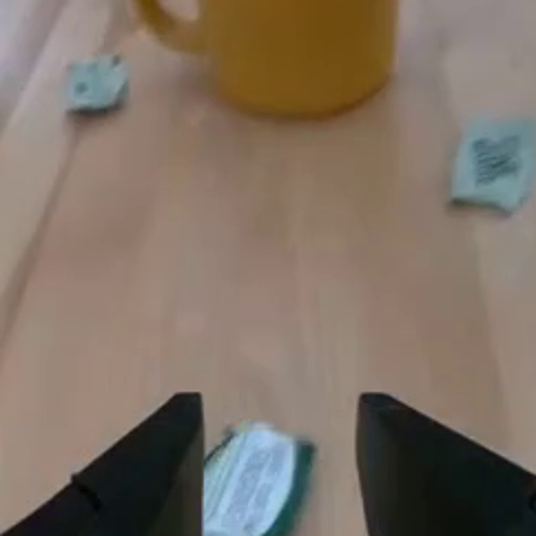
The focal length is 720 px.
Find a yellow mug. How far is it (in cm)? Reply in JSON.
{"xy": [289, 32], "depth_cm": 32.3}
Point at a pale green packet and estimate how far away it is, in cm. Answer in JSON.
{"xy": [260, 461], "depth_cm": 23.2}
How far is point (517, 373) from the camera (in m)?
0.246
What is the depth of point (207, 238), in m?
0.314
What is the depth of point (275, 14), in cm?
31.8
